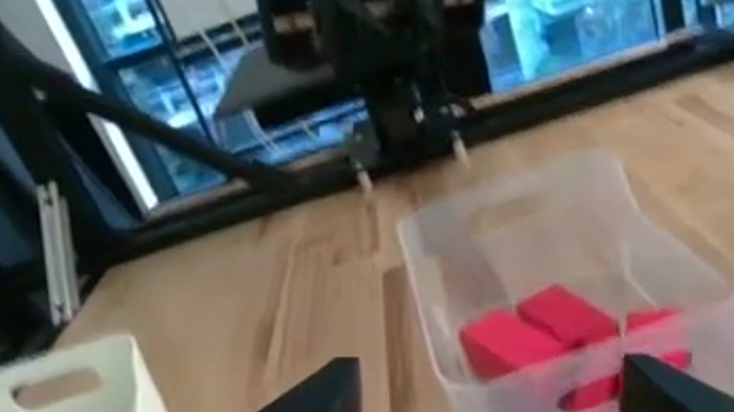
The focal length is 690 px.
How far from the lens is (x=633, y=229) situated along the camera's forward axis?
1.286 ft

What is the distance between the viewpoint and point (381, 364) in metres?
0.429

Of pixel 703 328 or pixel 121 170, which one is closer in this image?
pixel 703 328

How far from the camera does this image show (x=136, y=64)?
143.22 inches

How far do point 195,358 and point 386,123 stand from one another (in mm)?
328

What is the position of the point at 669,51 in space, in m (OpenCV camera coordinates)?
(0.347, -0.177, 0.768)

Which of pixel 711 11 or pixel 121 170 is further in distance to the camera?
pixel 121 170

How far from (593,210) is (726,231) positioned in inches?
3.96

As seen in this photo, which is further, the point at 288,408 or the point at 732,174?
the point at 732,174

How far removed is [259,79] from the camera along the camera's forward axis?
1.225 meters

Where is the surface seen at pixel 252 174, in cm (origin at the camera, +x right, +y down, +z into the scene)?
(-12.2, -3.3, 76.9)

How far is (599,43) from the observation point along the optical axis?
10.385ft

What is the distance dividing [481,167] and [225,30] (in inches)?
115.28

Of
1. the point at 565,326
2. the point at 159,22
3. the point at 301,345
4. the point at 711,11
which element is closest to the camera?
the point at 565,326

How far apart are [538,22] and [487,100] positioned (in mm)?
2410

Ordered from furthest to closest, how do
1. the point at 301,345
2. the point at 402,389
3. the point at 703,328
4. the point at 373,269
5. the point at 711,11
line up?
the point at 711,11
the point at 373,269
the point at 301,345
the point at 402,389
the point at 703,328

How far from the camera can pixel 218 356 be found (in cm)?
51.8

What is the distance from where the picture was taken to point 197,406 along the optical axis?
0.463 m

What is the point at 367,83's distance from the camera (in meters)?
0.725

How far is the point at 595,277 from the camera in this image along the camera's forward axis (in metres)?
0.428

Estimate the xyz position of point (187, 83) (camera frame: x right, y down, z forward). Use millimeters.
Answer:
(-882, -603, 3580)

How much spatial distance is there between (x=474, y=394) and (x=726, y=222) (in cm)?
28.5

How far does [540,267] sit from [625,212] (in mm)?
66
